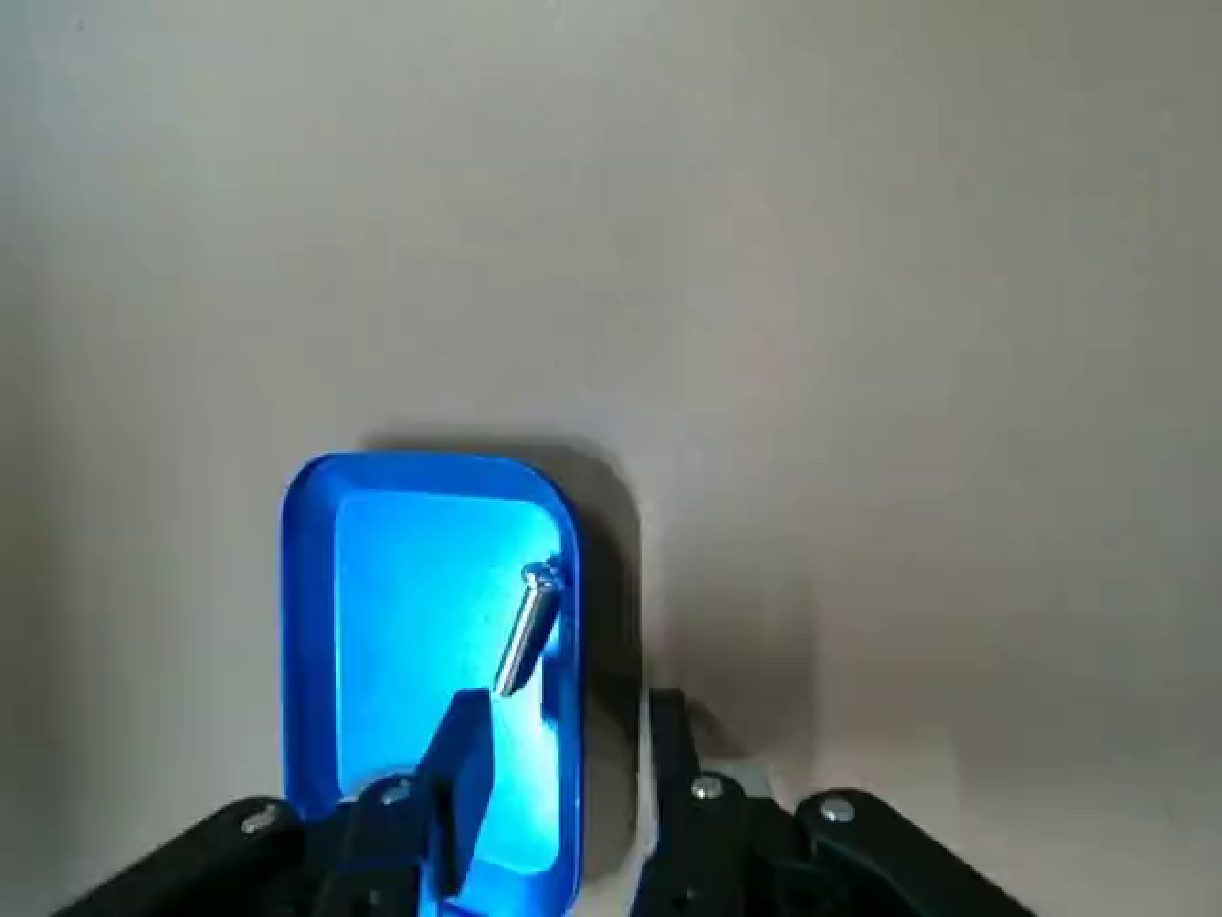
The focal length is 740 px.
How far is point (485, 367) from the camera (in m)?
0.18
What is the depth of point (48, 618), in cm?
27.0
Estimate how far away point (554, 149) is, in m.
0.17
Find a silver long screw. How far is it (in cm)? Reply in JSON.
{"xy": [524, 625], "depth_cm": 16.3}
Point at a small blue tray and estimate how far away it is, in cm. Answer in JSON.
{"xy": [413, 575], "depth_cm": 18.7}
